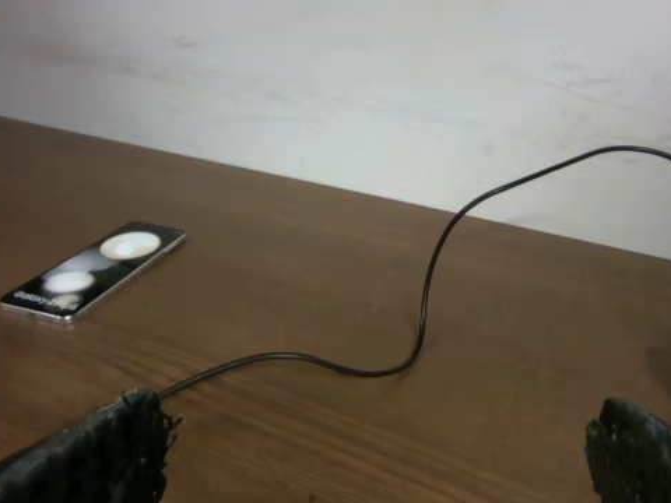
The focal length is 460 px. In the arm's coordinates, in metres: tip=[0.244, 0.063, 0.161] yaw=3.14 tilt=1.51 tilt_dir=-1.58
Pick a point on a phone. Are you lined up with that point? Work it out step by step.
Phone: at (62, 292)
Where the gripper would land if it went straight down: below the image
Offset right in the image ~ -0.269 m
Offset up in the image ~ 0.258 m
Image right, in the arm's axes = (cos(yaw), sin(yaw)) = (cos(3.14), sin(3.14)) = (-1.000, 0.002)
Image up, in the arm's axes = (-sin(yaw), cos(yaw)) = (-0.002, -1.000)
Move = offset right * image right + offset up * image up = -0.269 * (-1.000, 0.002) + 0.258 * (-0.002, -1.000) = (0.268, -0.259) m
New position = tip + move = (0.244, 0.063) + (0.268, -0.259) = (0.512, -0.196) m
Length of the move = sqrt(0.268**2 + (-0.259)**2) = 0.373 m
Lined up (within 0.02 m)? 0.373 >= 0.02, so no
